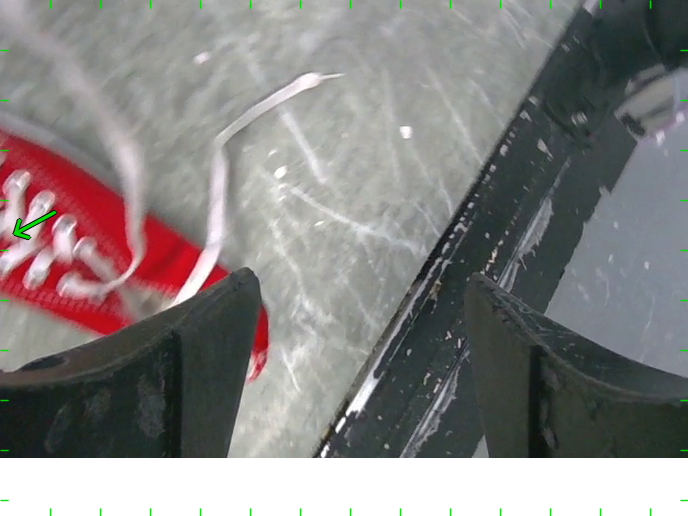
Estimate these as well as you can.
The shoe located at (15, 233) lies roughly 21.1cm from the fingertips.
